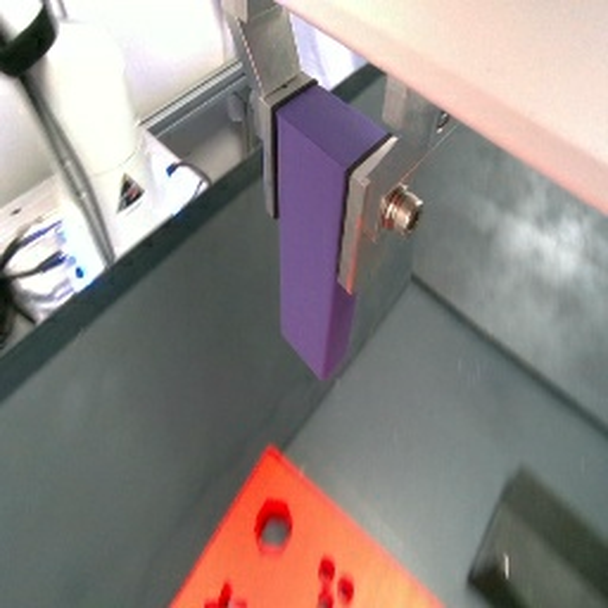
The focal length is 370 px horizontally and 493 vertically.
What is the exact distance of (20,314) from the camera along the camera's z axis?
52.6cm

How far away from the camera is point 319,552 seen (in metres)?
0.342

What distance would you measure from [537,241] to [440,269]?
122 millimetres

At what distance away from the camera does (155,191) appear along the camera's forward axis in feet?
1.661

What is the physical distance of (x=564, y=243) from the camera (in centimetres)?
46.4

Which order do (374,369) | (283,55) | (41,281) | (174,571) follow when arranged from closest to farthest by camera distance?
(283,55) < (174,571) < (374,369) < (41,281)

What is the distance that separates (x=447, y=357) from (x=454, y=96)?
46.5 centimetres

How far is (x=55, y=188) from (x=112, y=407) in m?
0.452

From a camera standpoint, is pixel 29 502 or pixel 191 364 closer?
pixel 29 502

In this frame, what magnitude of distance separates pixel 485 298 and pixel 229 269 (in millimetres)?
350

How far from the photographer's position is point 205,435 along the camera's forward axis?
37.9 cm

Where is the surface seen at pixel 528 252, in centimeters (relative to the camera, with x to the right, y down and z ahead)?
(30.3, -5.3, 48.3)

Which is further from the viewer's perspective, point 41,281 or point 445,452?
point 41,281

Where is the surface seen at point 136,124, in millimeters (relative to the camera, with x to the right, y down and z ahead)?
(-198, -168, 455)

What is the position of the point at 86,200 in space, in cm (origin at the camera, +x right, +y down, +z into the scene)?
(-24.0, -9.1, 42.2)

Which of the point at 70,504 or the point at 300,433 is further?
the point at 300,433

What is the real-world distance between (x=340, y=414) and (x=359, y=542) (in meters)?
0.132

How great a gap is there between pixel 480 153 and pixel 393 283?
0.595 ft

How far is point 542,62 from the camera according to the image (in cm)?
6.6

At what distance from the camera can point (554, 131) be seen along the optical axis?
0.211ft

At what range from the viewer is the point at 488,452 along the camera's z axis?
0.438 m

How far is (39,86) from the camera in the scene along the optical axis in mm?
361

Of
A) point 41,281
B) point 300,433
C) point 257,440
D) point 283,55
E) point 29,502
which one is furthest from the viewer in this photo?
point 41,281
